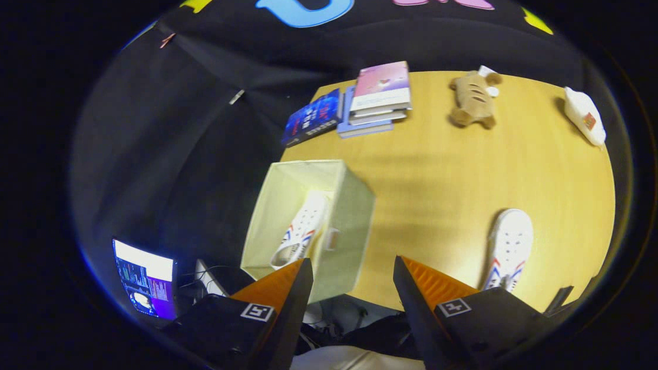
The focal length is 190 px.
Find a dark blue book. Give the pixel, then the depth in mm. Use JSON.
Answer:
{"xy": [313, 117], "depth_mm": 620}

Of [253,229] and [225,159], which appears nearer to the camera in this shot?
[253,229]

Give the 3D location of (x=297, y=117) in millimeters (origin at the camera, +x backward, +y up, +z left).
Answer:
(-706, 298, 127)

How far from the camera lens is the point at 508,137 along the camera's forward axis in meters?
0.290

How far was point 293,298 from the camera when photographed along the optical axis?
88 millimetres

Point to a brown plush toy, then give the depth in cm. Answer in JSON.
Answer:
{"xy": [472, 100], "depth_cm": 32.0}

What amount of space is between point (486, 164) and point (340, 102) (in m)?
0.471

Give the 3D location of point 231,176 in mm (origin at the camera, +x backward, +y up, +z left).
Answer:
(-966, 50, 539)

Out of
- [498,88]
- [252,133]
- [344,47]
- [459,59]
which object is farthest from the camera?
[252,133]

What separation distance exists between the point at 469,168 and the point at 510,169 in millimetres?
102

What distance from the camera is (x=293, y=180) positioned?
474mm

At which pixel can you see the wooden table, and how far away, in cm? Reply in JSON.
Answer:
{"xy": [442, 165], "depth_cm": 37.6}

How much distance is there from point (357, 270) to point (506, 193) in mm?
372

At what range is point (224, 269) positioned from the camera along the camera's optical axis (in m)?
0.844

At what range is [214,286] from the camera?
0.669m

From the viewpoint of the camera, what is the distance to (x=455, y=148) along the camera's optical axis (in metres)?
0.371

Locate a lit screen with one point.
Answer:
(146, 278)

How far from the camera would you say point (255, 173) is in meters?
1.077

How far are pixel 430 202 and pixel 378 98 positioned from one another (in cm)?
32.1

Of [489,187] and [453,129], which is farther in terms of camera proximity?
[453,129]

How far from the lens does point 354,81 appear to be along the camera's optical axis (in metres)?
0.711
